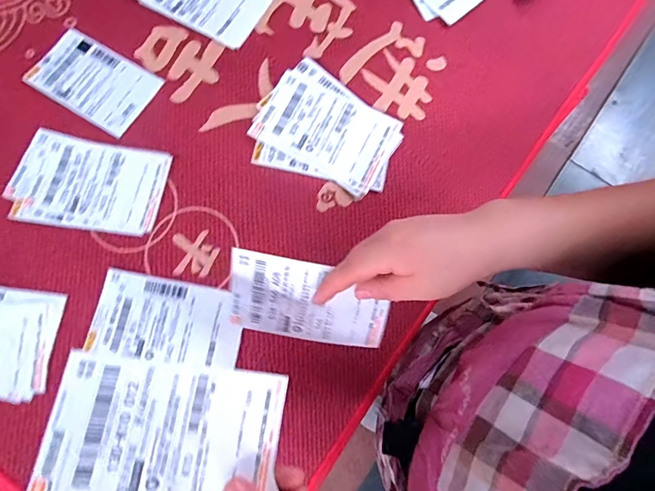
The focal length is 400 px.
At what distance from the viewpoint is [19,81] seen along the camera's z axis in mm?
413

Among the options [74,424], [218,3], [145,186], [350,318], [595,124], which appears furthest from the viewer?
[595,124]

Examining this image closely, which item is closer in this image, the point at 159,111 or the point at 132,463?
the point at 132,463

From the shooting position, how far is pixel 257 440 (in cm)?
25.7

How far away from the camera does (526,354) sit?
0.754ft

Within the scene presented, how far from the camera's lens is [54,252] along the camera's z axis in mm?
369

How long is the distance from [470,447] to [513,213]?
6.41 inches

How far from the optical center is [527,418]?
0.692 ft

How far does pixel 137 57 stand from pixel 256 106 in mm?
148

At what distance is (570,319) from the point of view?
223mm

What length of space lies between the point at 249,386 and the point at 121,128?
29.4cm

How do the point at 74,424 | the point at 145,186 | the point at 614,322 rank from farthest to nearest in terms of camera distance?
the point at 145,186 > the point at 74,424 > the point at 614,322

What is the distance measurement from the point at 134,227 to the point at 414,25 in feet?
1.15

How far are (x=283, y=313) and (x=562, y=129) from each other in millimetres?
1318

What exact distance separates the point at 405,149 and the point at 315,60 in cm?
13.0

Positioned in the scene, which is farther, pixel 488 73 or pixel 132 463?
pixel 488 73

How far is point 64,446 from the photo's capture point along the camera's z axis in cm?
21.8

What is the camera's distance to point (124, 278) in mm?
360

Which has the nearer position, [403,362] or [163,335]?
[163,335]

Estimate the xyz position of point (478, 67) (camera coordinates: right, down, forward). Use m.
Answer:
(0.164, -0.194, 0.433)

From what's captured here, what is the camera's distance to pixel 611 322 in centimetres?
20.3

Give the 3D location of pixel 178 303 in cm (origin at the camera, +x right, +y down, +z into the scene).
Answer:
(-13.3, 5.2, 35.6)

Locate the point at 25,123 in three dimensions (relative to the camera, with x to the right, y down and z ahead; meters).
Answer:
(-0.306, -0.124, 0.402)
